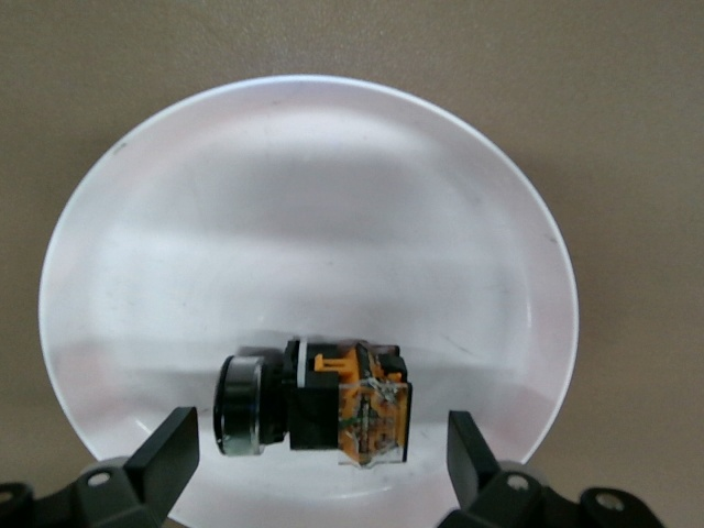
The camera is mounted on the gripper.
Compare the depth of the spot at x=525, y=476 and the orange switch at x=331, y=399. Which is farther? Use a full sentence. Between the spot at x=525, y=476 and the orange switch at x=331, y=399, the more distant from the lens is the orange switch at x=331, y=399.
What's the depth of the spot at x=211, y=156 in this frame (centimeters)? A rough figure will do. Use a full sentence. As far as I can tell, the spot at x=211, y=156 is 14 cm from the camera.
Length of the straight line joining the orange switch at x=331, y=399 and the spot at x=388, y=196 (centimeters)? A rough figure will do. Use a full sentence. As the crow flies, the orange switch at x=331, y=399 to the spot at x=388, y=196 is 7 cm.
Estimate the camera's range to the spot at x=388, y=196. Use centimeters. A rough figure will do. Use a full sentence. From the viewpoint of this photo, the spot at x=388, y=196 is 15 cm away.
Depth of the spot at x=37, y=196 from the viewer (centimeters)? A rough figure will do. Tell me briefly. The depth of the spot at x=37, y=196 is 15 cm.
Range to the spot at x=520, y=151 (centimeters)? A rough figure will do. Use a full sentence. Measured from the camera, the spot at x=520, y=151 is 15 cm away.
what depth is the spot at x=624, y=20 at
Use centimeters. A rough figure will do. Use a full sentence. The estimated depth of the spot at x=624, y=20 from the camera is 13 cm.
